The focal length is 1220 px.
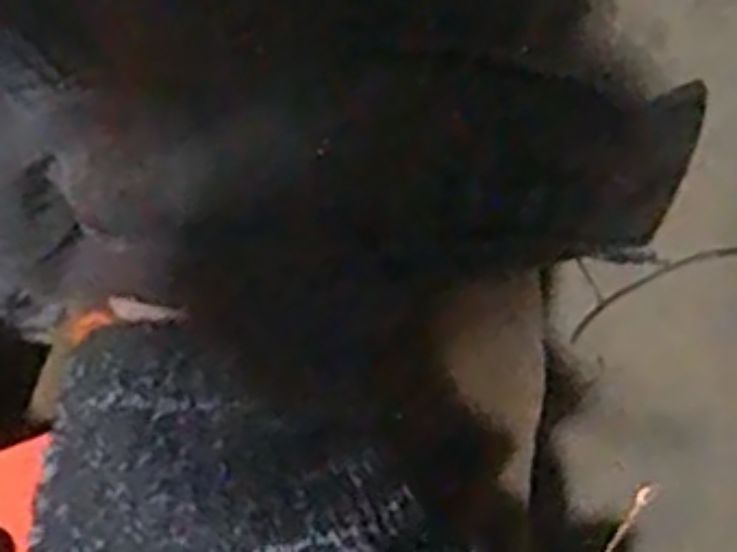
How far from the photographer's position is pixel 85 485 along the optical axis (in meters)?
0.219

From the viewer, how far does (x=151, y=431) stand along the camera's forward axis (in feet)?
0.707

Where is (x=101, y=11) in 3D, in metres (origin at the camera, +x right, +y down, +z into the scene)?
(-0.057, -0.057, 0.276)

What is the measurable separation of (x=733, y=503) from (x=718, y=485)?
1.3 centimetres

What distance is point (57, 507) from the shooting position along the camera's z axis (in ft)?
0.725

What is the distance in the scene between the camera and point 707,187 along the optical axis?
0.750m

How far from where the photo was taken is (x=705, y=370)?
72.0cm

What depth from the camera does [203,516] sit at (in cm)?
21.2

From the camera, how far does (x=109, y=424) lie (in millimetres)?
218

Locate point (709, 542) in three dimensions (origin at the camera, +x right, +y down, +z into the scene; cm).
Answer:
(19.8, 15.5, 68.4)

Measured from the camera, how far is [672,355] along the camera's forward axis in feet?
2.370

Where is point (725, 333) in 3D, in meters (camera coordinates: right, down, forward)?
(0.218, 0.035, 0.727)

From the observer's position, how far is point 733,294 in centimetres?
73.4
